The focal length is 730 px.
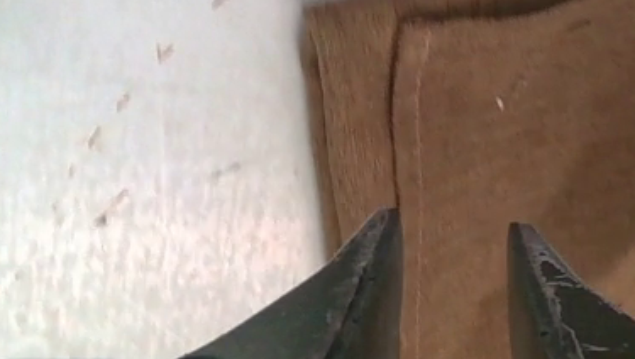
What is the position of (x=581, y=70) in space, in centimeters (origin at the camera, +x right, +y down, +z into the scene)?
(8.9, -3.7, 23.2)

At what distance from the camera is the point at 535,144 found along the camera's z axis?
9.41 inches

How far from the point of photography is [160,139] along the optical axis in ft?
0.646

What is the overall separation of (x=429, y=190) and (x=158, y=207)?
80 millimetres

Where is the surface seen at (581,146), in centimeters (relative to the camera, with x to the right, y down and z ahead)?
(9.4, -1.2, 24.8)

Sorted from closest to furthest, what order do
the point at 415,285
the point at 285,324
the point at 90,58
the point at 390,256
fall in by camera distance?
the point at 285,324
the point at 390,256
the point at 90,58
the point at 415,285

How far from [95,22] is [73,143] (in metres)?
0.030

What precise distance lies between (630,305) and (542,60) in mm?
147

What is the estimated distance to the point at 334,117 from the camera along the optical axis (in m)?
0.205

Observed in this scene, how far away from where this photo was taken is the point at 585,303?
9.4cm

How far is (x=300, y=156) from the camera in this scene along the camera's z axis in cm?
21.5

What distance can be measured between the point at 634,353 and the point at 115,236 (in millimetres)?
155

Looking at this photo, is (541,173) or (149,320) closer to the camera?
(149,320)

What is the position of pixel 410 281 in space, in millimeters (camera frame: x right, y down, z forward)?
(31, 34, 241)

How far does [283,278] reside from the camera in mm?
233

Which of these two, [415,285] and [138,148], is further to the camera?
[415,285]

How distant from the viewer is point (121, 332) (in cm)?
21.9

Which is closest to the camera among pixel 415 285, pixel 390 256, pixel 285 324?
pixel 285 324

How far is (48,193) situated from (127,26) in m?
0.046

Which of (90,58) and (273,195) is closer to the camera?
(90,58)

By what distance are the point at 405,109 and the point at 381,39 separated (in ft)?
0.077

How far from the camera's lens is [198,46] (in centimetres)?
18.9

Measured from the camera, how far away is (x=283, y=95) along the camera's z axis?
0.670 ft
